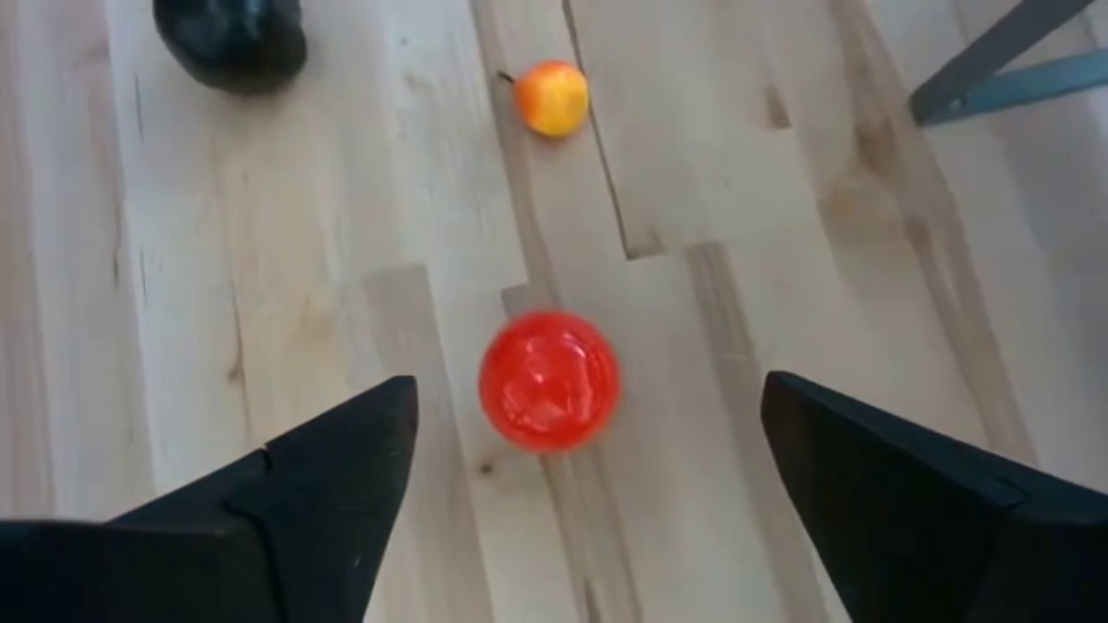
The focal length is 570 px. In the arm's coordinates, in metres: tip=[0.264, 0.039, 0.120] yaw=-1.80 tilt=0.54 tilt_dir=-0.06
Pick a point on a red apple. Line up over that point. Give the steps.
Red apple: at (549, 379)
Where the gripper would land: (605, 407)
Offset right in the picture ~ -0.020 m
Offset up in the picture ~ 0.010 m
Picture right, in the arm's axes = (cos(yaw), sin(yaw)) = (cos(-1.80), sin(-1.80)) = (-0.227, -0.974)
Picture up, in the arm's axes = (-sin(yaw), cos(yaw)) = (0.974, -0.227)
Move = offset right * picture right + offset up * picture up = -0.020 * (-0.227, -0.974) + 0.010 * (0.974, -0.227) = (0.014, 0.017) m
New position = tip + move = (0.264, 0.039) + (0.014, 0.017) = (0.278, 0.056) m
Distance to move = sqrt(0.014**2 + 0.017**2) = 0.022 m
Lined up before the move (within 0.02 m)? 0.022 >= 0.02, so no
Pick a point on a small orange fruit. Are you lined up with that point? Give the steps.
Small orange fruit: at (553, 99)
Where the gripper would land: (605, 407)
Offset right in the picture ~ -0.020 m
Offset up in the picture ~ 0.127 m
Picture right, in the arm's axes = (cos(yaw), sin(yaw)) = (cos(-1.80), sin(-1.80)) = (-0.227, -0.974)
Picture up, in the arm's axes = (-sin(yaw), cos(yaw)) = (0.974, -0.227)
Move = offset right * picture right + offset up * picture up = -0.020 * (-0.227, -0.974) + 0.127 * (0.974, -0.227) = (0.128, -0.009) m
New position = tip + move = (0.264, 0.039) + (0.128, -0.009) = (0.392, 0.030) m
Distance to move = sqrt(0.128**2 + (-0.009)**2) = 0.128 m
Lined up (within 0.02 m)? 0.128 >= 0.02, so no
